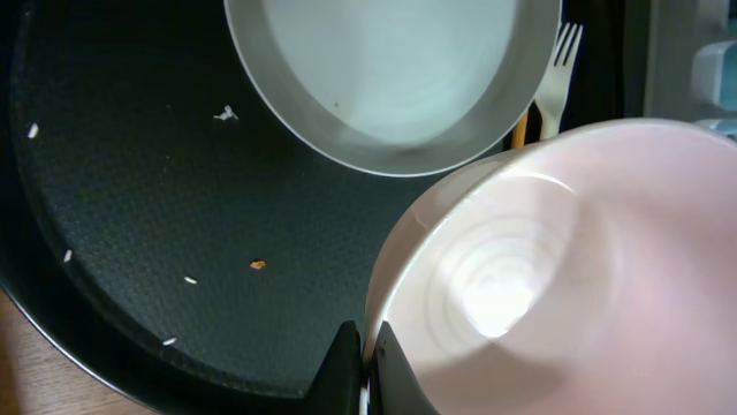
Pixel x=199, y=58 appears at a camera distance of 19 cm.
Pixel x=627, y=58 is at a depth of 24 cm.
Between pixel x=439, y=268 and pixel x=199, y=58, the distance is 16 cm.
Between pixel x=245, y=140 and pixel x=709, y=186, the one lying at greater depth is pixel x=245, y=140.
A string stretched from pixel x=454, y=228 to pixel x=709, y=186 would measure 7 cm.
